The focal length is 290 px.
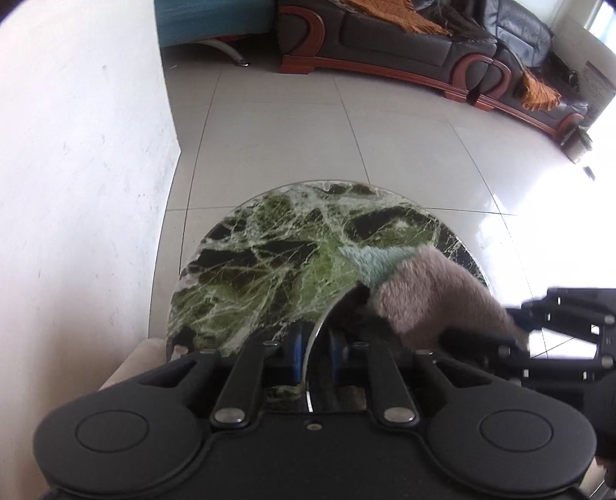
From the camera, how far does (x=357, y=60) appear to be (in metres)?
1.203

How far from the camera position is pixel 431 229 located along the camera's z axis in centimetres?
26.1

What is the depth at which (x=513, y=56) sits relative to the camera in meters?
1.041

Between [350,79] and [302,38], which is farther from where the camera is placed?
[350,79]

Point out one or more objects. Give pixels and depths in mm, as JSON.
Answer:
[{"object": "table", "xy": [270, 250], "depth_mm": 225}, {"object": "cloth", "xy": [431, 304], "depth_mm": 152}, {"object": "white wall", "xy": [85, 173], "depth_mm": 343}, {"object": "dark leather sofa", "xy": [404, 46], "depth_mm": 1088}]

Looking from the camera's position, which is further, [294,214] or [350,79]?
[350,79]

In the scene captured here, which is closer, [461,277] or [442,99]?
[461,277]

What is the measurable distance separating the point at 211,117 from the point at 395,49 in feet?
3.189

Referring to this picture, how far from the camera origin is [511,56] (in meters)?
1.040

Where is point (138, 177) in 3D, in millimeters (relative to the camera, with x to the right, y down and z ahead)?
(-428, -206, 575)

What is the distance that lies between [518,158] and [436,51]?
29.49 inches

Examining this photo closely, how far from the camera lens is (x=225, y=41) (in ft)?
3.761

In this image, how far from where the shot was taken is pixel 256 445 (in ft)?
0.157

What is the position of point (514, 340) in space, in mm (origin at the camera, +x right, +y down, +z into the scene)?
(114, 45, 131)

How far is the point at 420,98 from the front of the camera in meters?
1.324

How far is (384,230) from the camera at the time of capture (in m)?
0.252

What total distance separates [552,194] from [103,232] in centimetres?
192.4

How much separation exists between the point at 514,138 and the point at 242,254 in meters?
1.916
